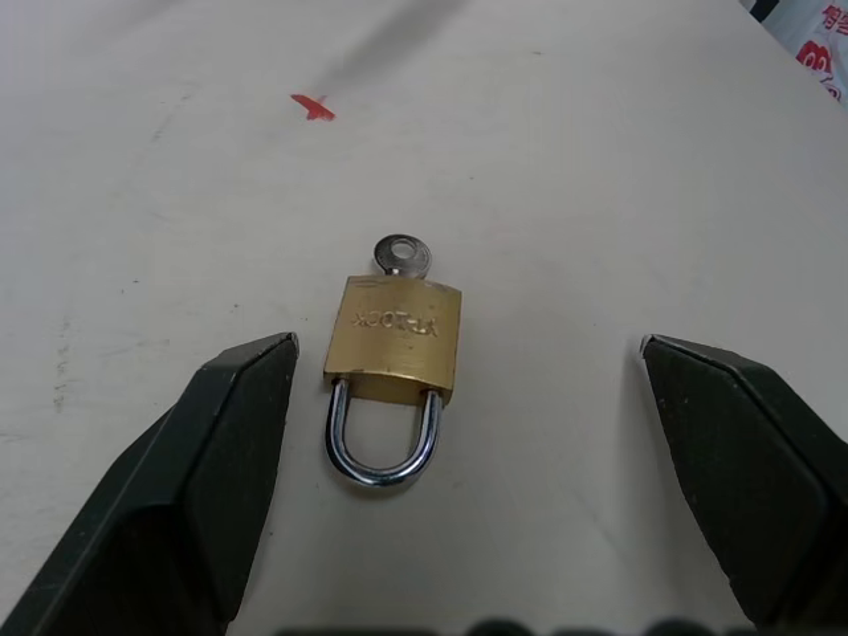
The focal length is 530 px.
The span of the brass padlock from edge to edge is 0.9 in.
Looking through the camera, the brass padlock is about 3.8 in away.
